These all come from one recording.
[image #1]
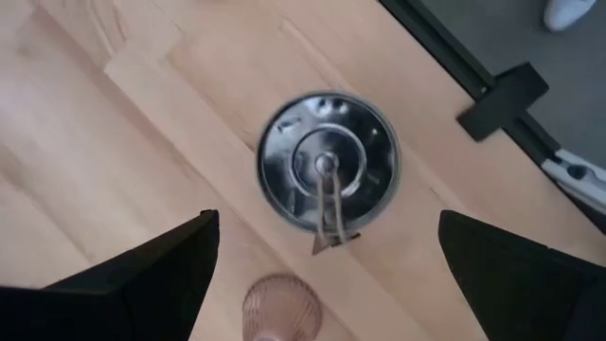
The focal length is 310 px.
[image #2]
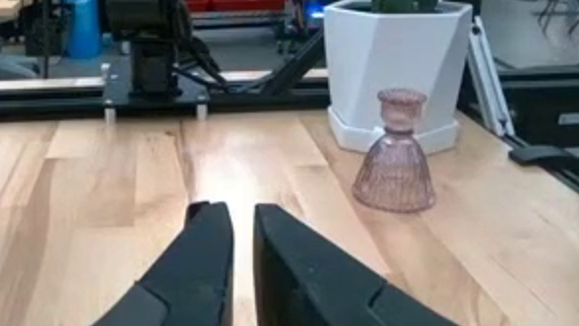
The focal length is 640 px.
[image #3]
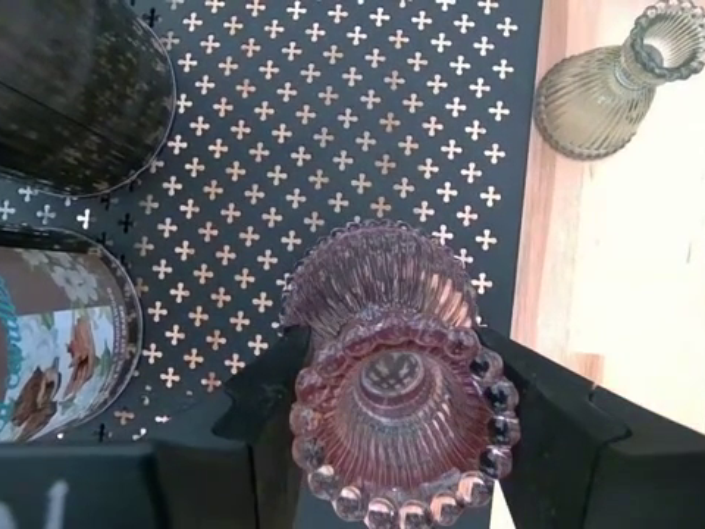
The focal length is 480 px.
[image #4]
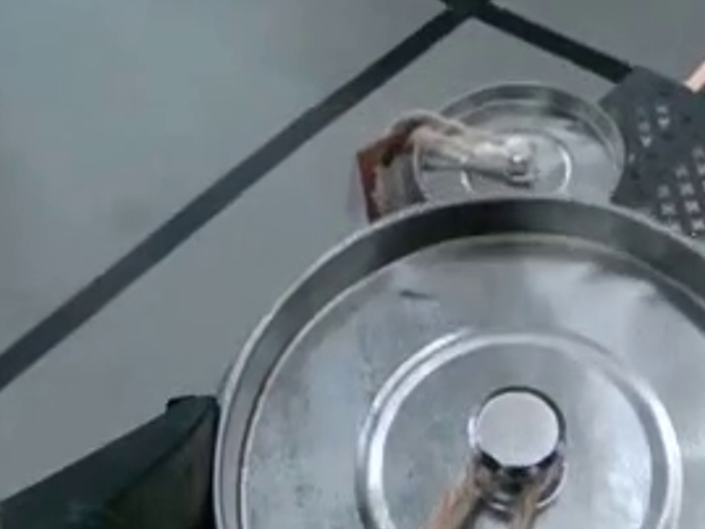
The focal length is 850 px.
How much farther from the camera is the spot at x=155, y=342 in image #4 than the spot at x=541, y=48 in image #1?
55.5 inches
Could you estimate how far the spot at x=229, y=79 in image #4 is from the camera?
Around 82.4 inches
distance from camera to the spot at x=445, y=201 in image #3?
Around 7.0 inches
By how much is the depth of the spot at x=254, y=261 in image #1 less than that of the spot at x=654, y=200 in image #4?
4.8 inches
